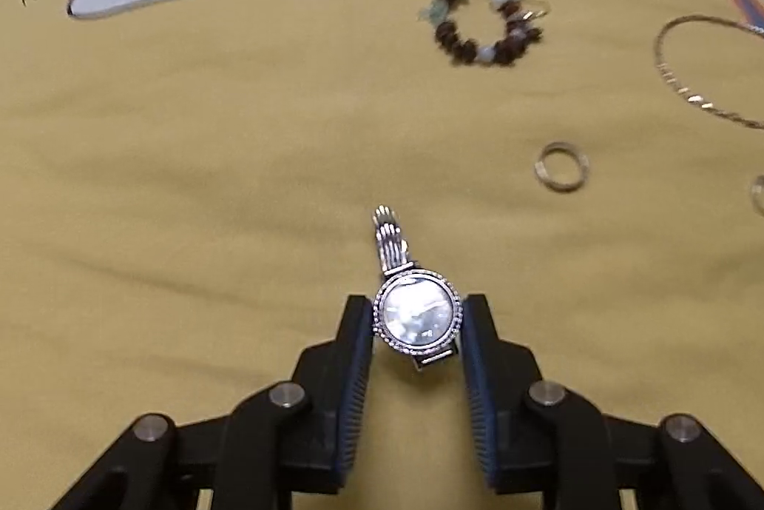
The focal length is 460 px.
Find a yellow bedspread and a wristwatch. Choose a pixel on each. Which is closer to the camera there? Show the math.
Yellow bedspread: at (126, 183), depth ≈ 17.7 cm
Wristwatch: at (417, 306), depth ≈ 11.3 cm
Comparison: 11.3 < 17.7
Closer to the camera: wristwatch
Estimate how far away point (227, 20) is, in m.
0.232
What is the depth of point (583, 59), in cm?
20.5
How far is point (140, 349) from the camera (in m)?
0.140
